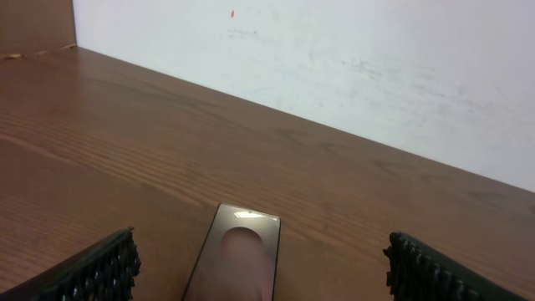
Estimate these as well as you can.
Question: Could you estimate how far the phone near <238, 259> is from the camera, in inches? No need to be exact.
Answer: 11 inches

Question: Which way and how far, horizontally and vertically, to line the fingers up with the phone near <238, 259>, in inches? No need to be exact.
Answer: left: 1 inch, down: 6 inches

